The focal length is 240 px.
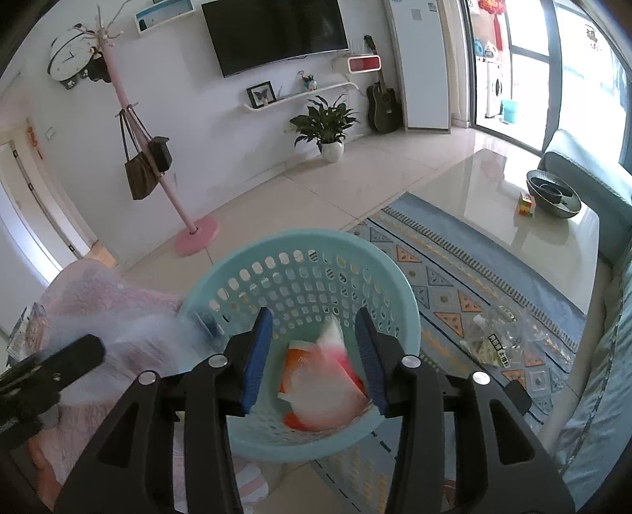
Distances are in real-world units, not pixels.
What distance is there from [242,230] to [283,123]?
90.4 centimetres

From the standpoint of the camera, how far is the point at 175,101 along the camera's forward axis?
113.5cm

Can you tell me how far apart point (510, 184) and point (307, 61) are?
1.66 metres

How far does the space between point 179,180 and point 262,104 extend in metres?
0.80

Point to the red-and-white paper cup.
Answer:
[332,384]

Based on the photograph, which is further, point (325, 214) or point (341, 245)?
point (325, 214)

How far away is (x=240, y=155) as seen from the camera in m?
1.62

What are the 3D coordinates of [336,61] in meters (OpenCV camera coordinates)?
(0.172, -1.622, 1.532)

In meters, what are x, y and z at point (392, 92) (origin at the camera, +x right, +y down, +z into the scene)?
(0.751, -1.607, 1.890)

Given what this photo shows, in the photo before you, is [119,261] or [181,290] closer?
[181,290]

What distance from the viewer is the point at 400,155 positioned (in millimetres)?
1724

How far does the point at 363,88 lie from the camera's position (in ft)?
5.88

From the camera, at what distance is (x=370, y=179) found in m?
1.55

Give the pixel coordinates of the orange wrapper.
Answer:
(300, 364)

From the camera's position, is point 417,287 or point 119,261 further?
point 119,261

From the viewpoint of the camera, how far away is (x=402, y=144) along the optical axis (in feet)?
6.11

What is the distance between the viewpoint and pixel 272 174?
6.092 ft

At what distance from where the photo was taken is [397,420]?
331mm

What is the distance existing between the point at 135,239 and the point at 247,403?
1.94m
